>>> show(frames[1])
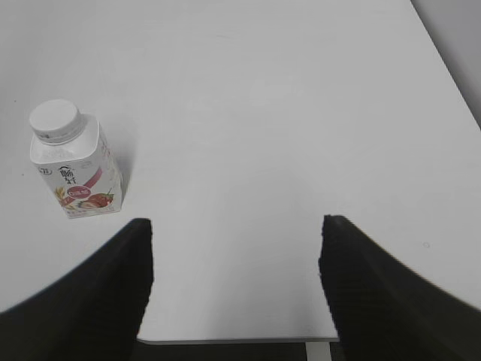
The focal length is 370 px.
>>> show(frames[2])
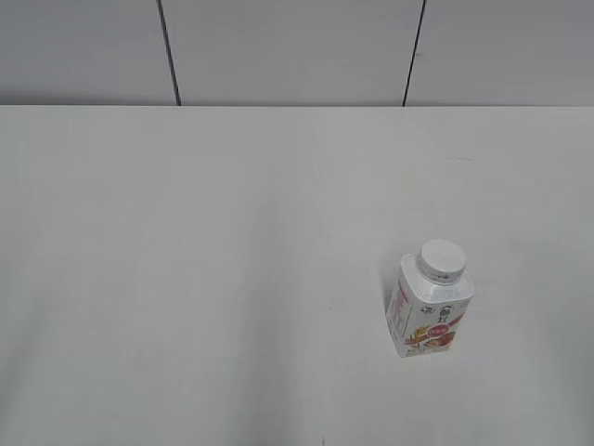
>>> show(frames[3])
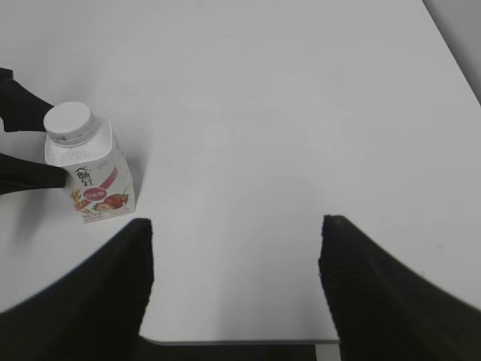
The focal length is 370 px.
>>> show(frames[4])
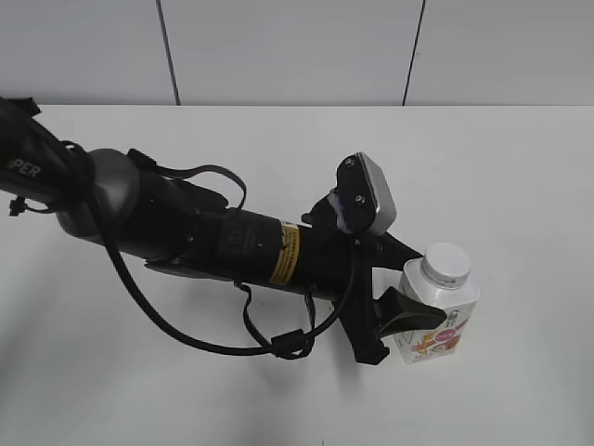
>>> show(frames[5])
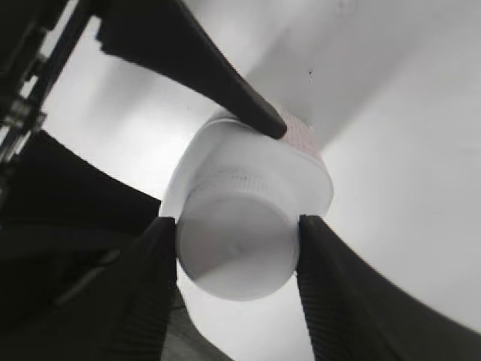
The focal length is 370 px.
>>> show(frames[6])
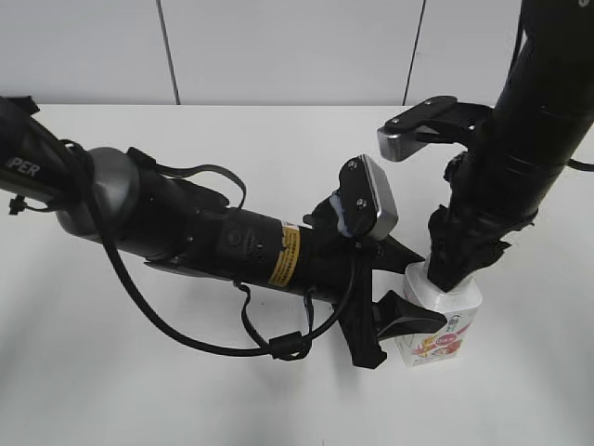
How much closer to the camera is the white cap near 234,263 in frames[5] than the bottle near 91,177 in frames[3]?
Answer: 0.212 m
